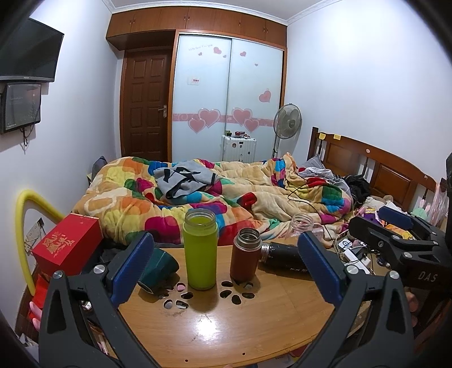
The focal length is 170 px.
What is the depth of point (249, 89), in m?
2.08
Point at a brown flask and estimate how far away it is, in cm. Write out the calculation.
Pixel: (245, 256)
Endpoints: (231, 254), (259, 258)
Size in pixels = √((259 − 231)² + (258 − 254)²) = 28 px
Physical size ≈ 5.7 cm
Distance = focal length × physical size ÷ size in pixels = 170 × 5.7 ÷ 28 = 34.6 cm
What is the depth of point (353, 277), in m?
0.06
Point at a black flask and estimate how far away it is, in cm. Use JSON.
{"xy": [285, 256], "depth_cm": 37.2}
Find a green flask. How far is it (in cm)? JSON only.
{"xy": [199, 250], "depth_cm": 28.4}
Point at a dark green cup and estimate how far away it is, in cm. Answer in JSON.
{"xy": [158, 267], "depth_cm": 30.4}
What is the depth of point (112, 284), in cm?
6.1
